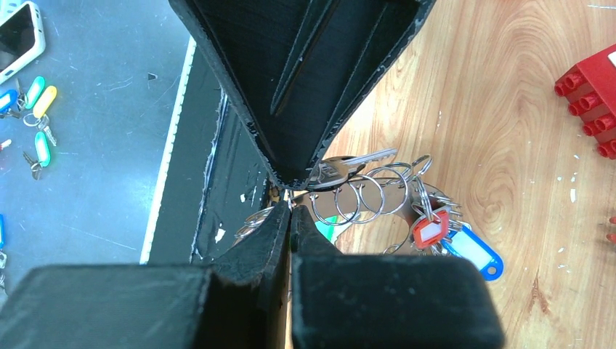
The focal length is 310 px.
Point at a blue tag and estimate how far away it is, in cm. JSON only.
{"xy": [476, 252], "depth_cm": 21.9}
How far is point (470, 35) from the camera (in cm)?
24.3
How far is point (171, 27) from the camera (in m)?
0.350
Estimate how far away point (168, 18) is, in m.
0.353
